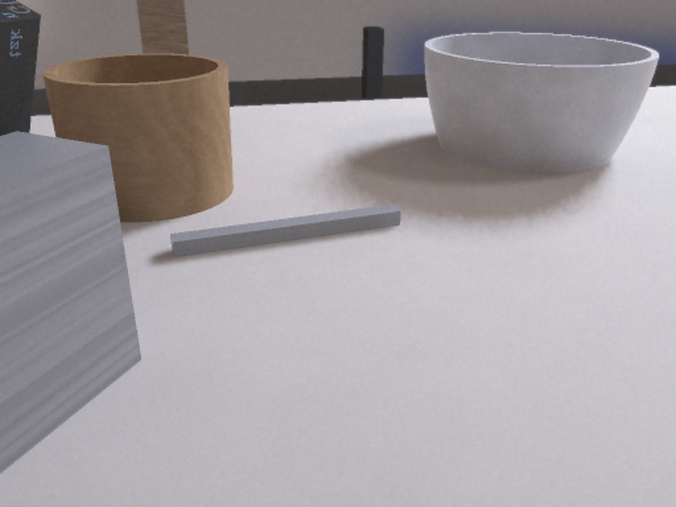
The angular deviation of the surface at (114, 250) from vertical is 0°.
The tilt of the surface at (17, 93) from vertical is 22°.
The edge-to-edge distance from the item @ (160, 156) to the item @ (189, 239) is 3 cm.
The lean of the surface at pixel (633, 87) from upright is 8°.
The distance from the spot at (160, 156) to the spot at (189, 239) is 5 cm.
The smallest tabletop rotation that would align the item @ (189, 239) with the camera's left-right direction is 20°.
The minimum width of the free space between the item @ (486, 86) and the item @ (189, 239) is 9 cm.
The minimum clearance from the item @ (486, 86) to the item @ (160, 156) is 12 cm.
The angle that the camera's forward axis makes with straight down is 64°.
